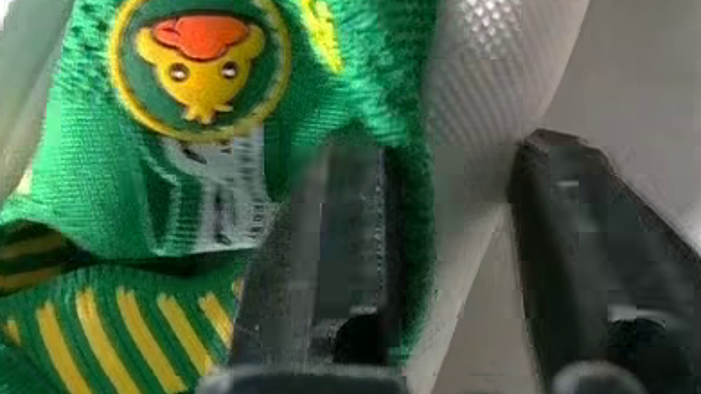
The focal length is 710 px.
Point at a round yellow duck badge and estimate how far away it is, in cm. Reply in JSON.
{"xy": [200, 44], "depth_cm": 10.4}
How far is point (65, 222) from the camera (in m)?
0.117
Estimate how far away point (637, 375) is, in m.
0.068
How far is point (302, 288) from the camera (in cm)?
6.9
